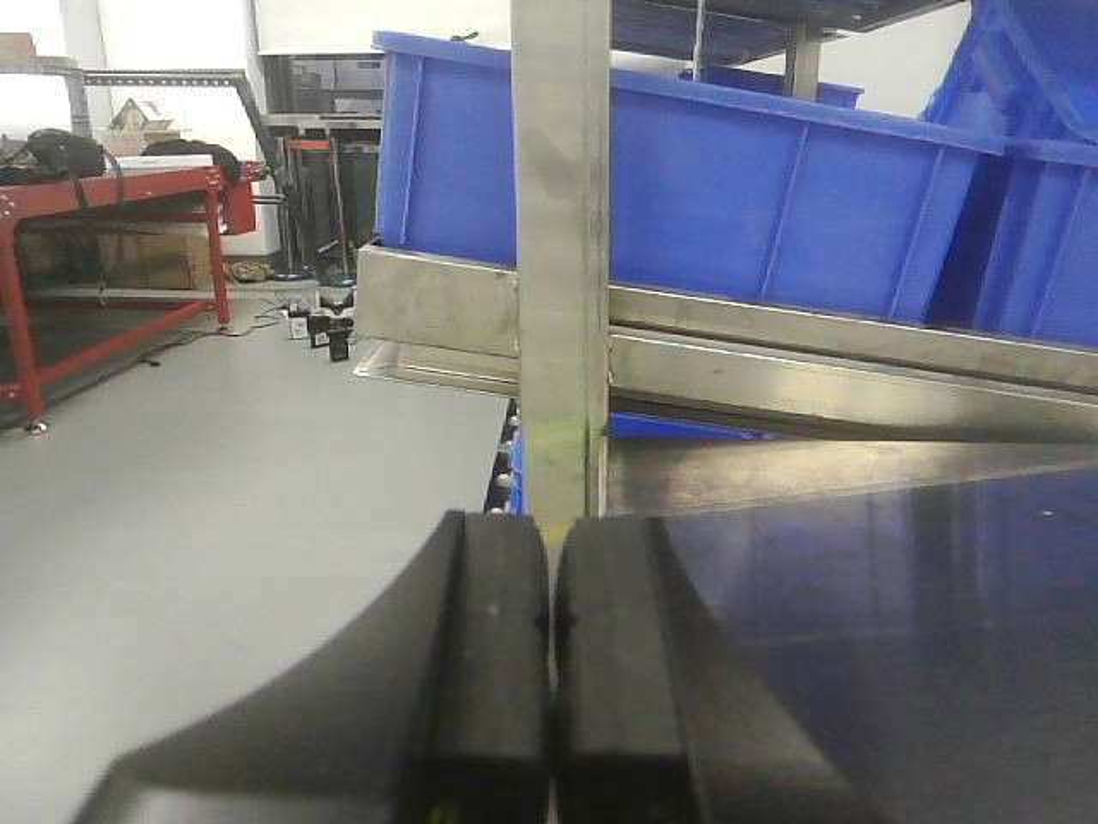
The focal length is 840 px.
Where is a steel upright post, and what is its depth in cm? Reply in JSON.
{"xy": [561, 258], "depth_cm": 58.4}
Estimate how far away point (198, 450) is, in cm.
249.6
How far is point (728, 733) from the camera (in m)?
0.07
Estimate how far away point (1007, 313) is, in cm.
67.4
